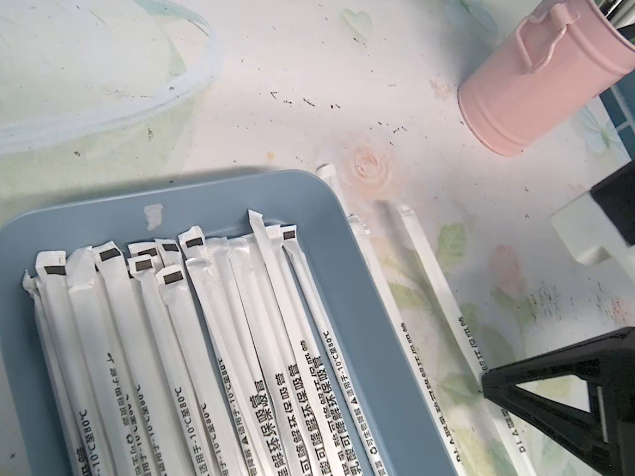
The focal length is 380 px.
### Seen from the camera, which is farther off, the tray @ [6, 307] or point [303, 347]?
Point [303, 347], I'd say.

### does point [303, 300] sit further than 10 cm away from the lens
Answer yes or no.
Yes.

### Along the viewing direction, how far away is point [411, 102]? In centimeters, please.
The camera is 39.2 cm from point [411, 102].

### How far away from the viewer does point [456, 475] sit? In centimeters, please.
I'd estimate 20.3 cm.

### Farther one, point [422, 472] or point [24, 247]?
The more distant is point [422, 472].

